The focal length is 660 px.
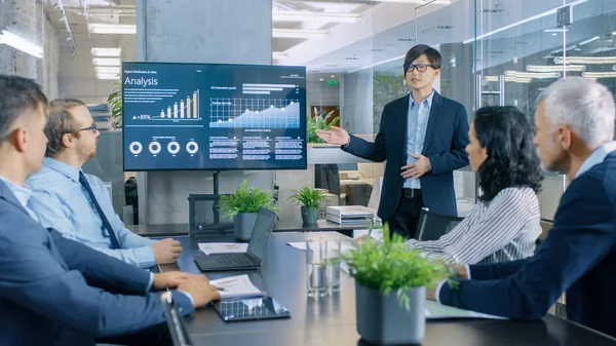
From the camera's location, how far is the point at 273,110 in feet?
15.0

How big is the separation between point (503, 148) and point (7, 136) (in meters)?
1.60

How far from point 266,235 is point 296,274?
0.23m

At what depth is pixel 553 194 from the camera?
3816mm

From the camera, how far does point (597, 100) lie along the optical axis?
1.77 metres

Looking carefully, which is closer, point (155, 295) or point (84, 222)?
point (155, 295)

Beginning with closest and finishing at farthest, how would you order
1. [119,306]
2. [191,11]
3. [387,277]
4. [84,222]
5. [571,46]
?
1. [387,277]
2. [119,306]
3. [84,222]
4. [571,46]
5. [191,11]

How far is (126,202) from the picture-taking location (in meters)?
5.18

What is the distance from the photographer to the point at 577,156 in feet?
6.04

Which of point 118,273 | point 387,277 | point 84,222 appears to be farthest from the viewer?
point 84,222

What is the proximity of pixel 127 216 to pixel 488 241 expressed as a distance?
11.8 feet

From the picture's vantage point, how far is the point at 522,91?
418 centimetres

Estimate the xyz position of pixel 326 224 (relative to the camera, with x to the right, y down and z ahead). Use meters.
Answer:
(0.13, 0.34, 4.38)

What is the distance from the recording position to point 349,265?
4.81 feet

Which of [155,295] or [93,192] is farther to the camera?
[93,192]

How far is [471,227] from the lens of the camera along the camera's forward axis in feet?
7.51

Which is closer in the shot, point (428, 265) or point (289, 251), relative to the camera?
point (428, 265)

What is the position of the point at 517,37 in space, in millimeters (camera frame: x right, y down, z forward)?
(1366, -882, 4297)

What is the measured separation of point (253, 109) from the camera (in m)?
4.54

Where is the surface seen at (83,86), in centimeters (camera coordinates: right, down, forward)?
(-182, -70, 536)

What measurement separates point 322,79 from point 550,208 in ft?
12.6

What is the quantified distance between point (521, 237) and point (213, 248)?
134cm

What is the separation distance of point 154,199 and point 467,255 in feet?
10.0
